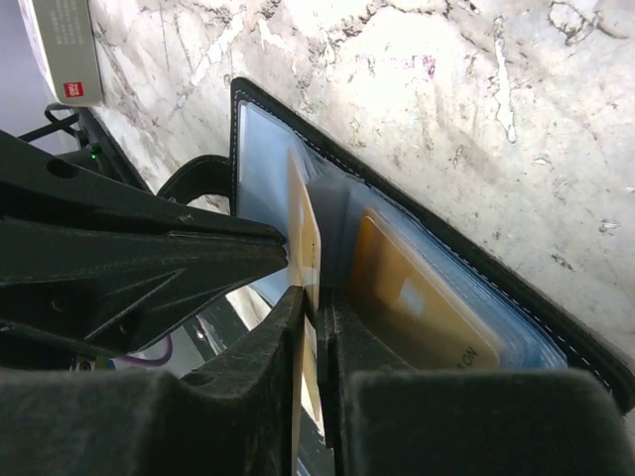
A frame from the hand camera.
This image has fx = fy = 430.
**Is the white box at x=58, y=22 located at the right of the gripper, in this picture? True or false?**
false

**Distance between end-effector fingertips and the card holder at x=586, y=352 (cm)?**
Something like 8.5cm.

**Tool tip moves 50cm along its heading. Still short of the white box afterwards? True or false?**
false

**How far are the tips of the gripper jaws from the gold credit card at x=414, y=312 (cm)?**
roughly 4.3cm

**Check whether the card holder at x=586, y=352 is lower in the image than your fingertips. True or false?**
True.

